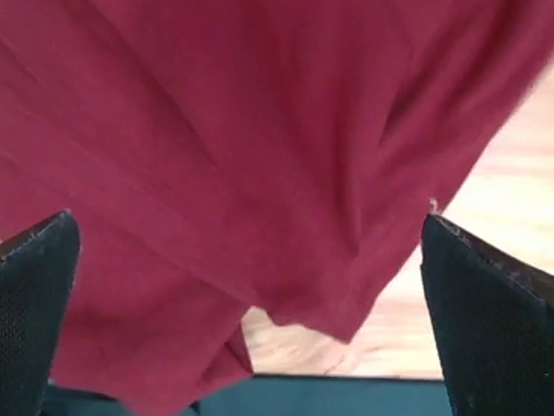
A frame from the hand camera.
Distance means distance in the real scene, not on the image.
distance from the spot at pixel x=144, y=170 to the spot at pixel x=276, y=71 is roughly 2.7 in
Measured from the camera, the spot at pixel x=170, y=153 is 9.7 in away.
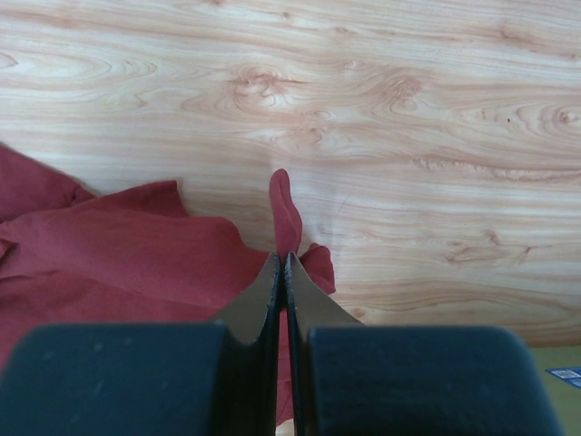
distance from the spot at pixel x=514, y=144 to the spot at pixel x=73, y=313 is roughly 15.7 in
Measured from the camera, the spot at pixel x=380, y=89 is 11.2 in away.
